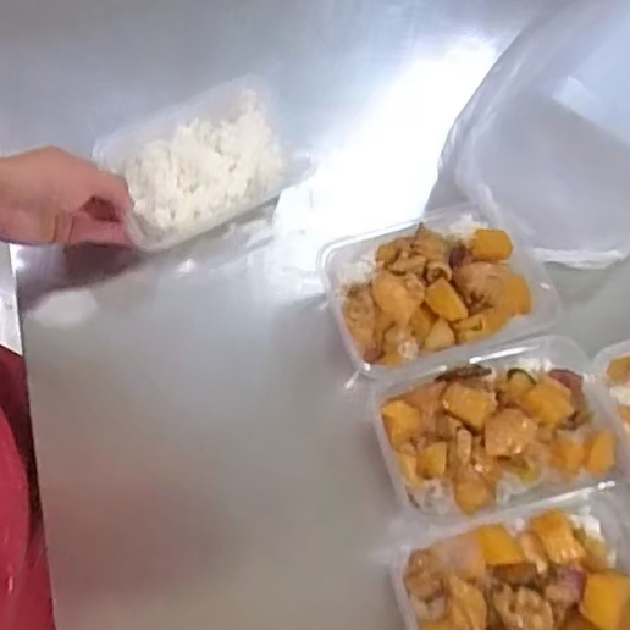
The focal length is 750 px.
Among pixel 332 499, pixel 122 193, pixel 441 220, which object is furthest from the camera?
pixel 332 499

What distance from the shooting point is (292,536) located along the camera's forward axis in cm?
72.9

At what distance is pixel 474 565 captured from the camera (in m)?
0.550

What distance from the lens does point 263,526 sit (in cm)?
73.7

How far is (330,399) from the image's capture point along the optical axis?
0.683m

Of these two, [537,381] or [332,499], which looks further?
[332,499]

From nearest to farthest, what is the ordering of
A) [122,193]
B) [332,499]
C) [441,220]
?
[122,193]
[441,220]
[332,499]

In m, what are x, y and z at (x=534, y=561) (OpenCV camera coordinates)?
(0.142, 0.163, 0.551)

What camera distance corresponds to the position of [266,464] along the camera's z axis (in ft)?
2.388

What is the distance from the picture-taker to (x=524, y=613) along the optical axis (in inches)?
20.72

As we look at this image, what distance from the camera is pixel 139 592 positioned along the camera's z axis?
2.498ft

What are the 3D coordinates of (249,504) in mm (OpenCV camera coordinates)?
(-67, 182, 741)

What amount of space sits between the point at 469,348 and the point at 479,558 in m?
0.147

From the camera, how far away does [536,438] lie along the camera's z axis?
1.874ft

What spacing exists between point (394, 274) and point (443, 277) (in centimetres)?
4.0

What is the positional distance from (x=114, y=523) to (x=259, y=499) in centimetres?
15.7

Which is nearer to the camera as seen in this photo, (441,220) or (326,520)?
(441,220)

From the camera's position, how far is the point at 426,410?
1.921 ft

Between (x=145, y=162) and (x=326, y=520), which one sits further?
(x=326, y=520)

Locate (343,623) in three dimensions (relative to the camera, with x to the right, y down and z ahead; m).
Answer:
(0.021, 0.275, 0.716)

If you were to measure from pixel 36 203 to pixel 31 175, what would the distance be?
0.070 ft

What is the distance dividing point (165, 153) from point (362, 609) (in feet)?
1.446

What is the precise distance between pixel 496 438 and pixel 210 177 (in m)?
0.301
